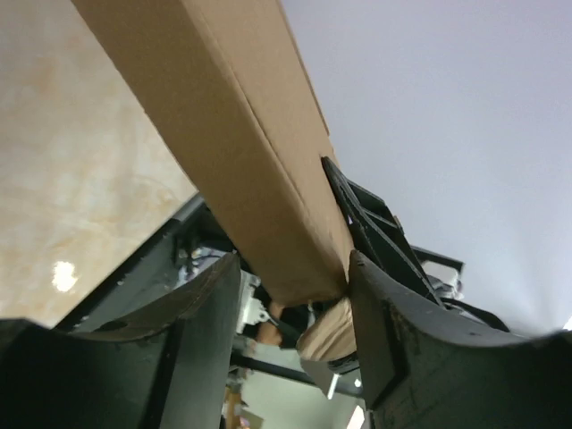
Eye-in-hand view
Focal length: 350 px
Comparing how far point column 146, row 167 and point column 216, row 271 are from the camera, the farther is point column 146, row 167.
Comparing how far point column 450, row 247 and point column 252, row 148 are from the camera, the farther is point column 450, row 247.
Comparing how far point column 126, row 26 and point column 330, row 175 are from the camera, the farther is point column 330, row 175.
